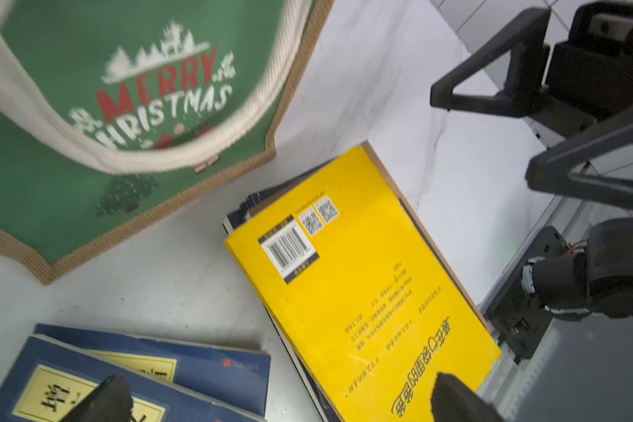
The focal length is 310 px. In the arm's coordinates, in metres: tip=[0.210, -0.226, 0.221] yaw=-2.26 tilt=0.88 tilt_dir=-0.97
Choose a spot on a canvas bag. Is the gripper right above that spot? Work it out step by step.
Canvas bag: at (159, 55)
Going straight down, the gripper lands at: (204, 357)
Offset right in the picture ≈ -0.049 m
Offset up in the picture ≈ 0.129 m
Picture right, in the arm's axes = (cos(yaw), sin(yaw)) = (cos(-2.26), sin(-2.26)) = (-0.636, -0.772)
Picture up, in the arm's axes = (-sin(yaw), cos(yaw)) = (0.772, -0.636)
Move = offset right · picture right + offset up · picture up = -0.049 · (-0.636, -0.772) + 0.129 · (0.772, -0.636) = (0.131, -0.044) m
Target = tip + move = (0.210, -0.226) + (0.131, -0.044) = (0.341, -0.270) m
Distance to move = √(0.131² + (-0.044)²) = 0.138 m
Lined up (within 0.02 m)? 0.138 ≥ 0.02, so no
